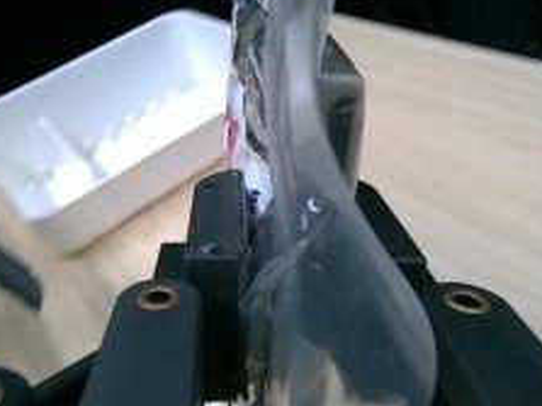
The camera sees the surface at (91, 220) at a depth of 403 millimetres.
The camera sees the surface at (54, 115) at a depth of 476 millimetres.
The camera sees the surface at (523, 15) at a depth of 1299 millimetres.
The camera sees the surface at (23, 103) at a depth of 454 millimetres.
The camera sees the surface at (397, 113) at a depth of 466 millimetres.
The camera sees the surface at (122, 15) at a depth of 1207 millimetres.
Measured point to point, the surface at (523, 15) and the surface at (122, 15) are 963 millimetres apart.
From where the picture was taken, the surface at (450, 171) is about 398 millimetres away.
